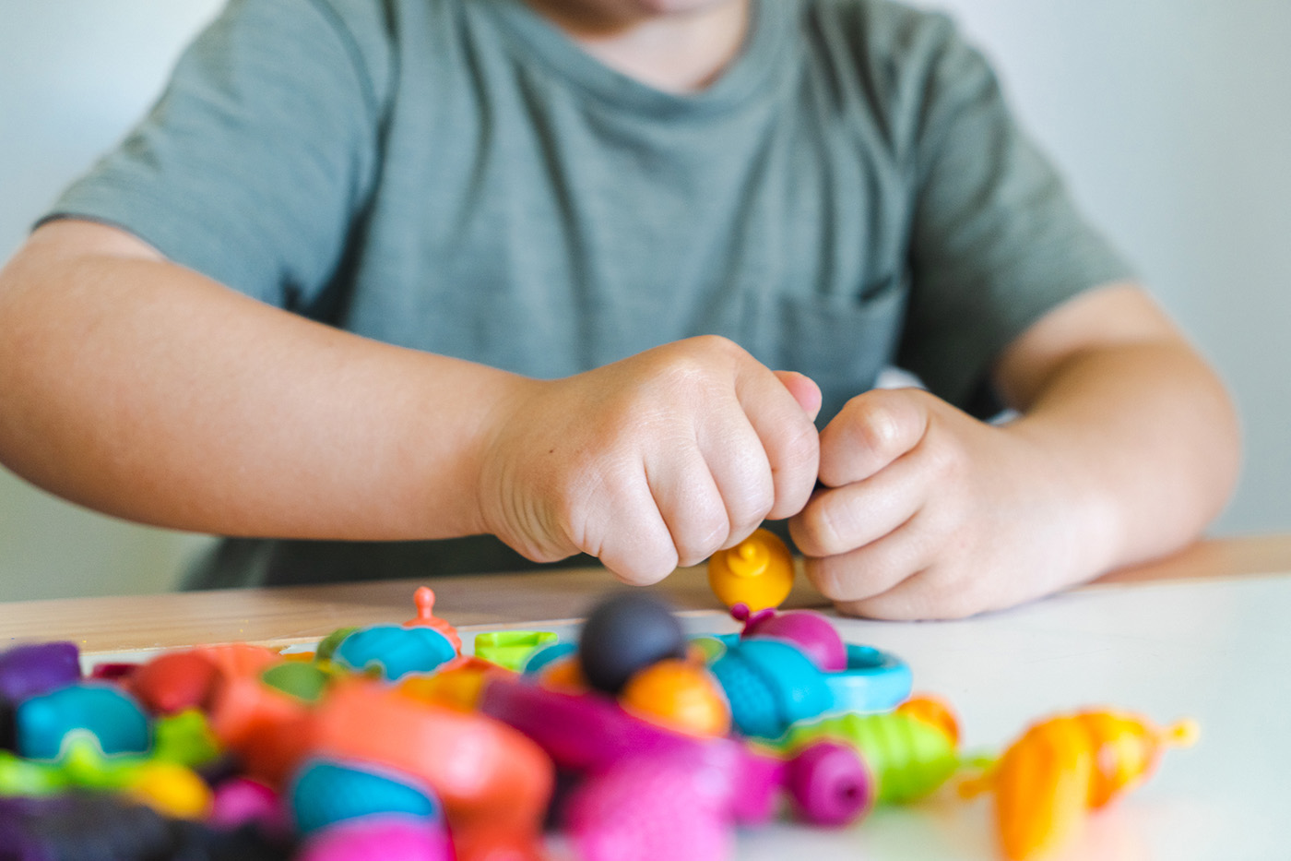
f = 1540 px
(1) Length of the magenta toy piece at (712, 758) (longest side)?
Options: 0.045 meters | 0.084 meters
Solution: 0.084 meters
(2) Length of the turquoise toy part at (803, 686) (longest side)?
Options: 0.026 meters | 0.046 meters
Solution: 0.046 meters
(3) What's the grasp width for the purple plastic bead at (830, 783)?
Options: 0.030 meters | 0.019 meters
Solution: 0.019 meters
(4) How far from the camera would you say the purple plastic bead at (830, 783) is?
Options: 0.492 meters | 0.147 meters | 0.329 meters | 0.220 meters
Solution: 0.329 meters
